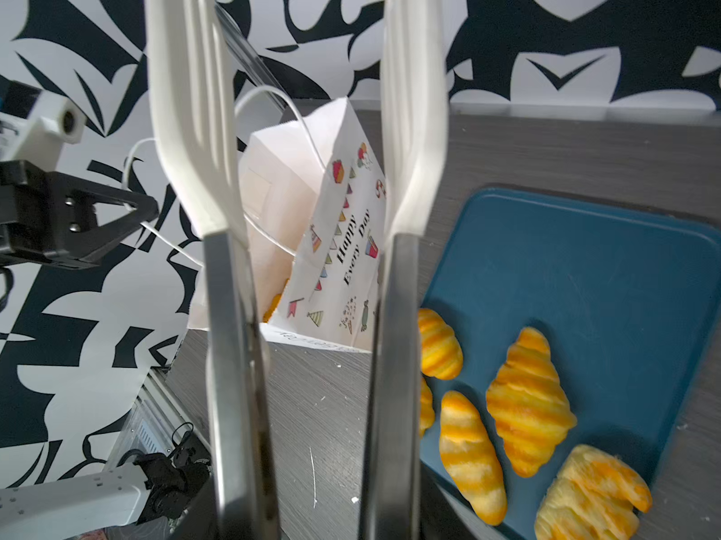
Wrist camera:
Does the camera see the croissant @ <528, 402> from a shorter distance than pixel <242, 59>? Yep
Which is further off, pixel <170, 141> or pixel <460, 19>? Pixel <460, 19>
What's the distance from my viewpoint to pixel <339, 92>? 68.5 cm
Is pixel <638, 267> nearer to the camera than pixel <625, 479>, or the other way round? Pixel <625, 479>
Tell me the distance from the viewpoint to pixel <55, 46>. 42.2 cm
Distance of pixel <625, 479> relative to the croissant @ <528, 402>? 9.0 cm
